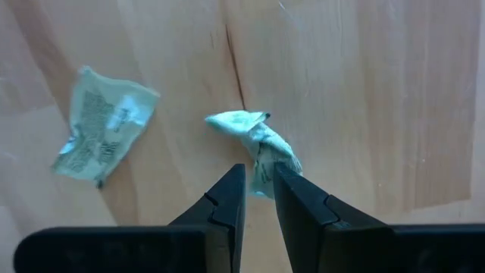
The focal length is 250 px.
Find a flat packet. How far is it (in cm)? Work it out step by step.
Position in the image: (102, 136)
Opposite edges: (70, 119), (134, 140)
Size in pixels = sqrt((134 - 70)^2 + (140 - 119)^2) = 67 px
True size ≈ 2.9 cm
Depth = focal length * true size / size in pixels = 250 * 2.9 / 67 = 10.8 cm
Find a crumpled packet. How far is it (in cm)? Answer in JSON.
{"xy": [258, 140], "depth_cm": 10.6}
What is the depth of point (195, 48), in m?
0.10
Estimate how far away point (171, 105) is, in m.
0.11
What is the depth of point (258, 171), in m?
0.11
